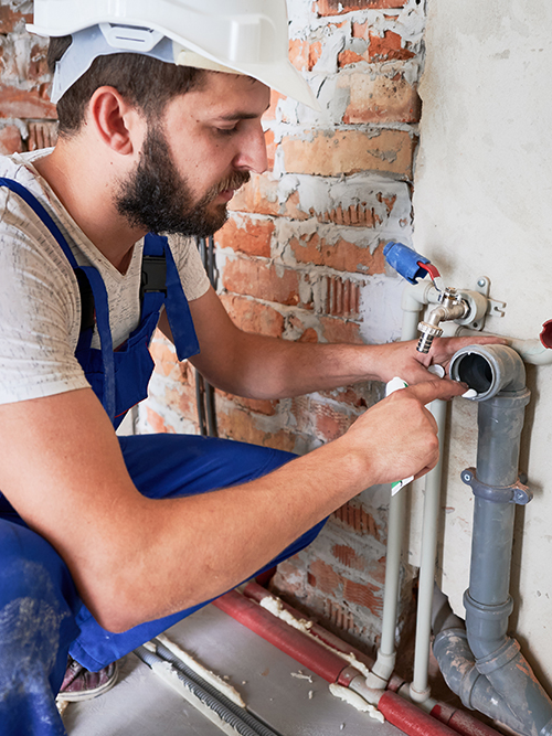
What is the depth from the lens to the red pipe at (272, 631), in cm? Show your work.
Edge pixels: (222, 595), (340, 674)
Physical span across the line of sight ~ 26.9 cm
Span in pixels = sqrt((340 - 222)**2 + (674 - 595)**2) = 142 px
Focal length ~ 700 px
Depth = focal length * physical span / span in pixels = 700 * 26.9 / 142 = 132.6 cm
